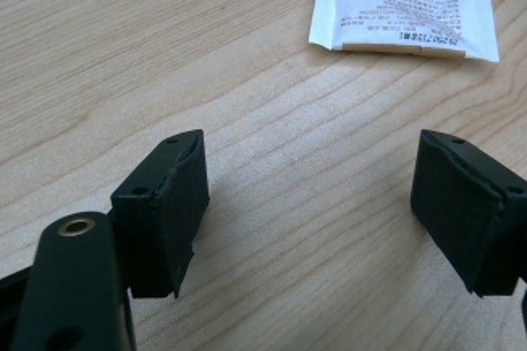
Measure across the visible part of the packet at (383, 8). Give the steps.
True size: about 6.7 cm
Opposite edges: (315, 3), (494, 17)
Apparent size = sqrt((494 - 315)^2 + (17 - 3)^2) = 180 px
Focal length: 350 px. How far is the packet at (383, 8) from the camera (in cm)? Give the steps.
Distance = focal length * true size / apparent size = 350 * 6.7 / 180 = 13.0 cm
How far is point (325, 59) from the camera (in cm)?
12.9
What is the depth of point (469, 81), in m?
0.125
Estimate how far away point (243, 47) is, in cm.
13.0
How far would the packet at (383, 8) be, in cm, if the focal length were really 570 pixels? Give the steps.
Distance = focal length * true size / apparent size = 570 * 6.7 / 180 = 21.2 cm
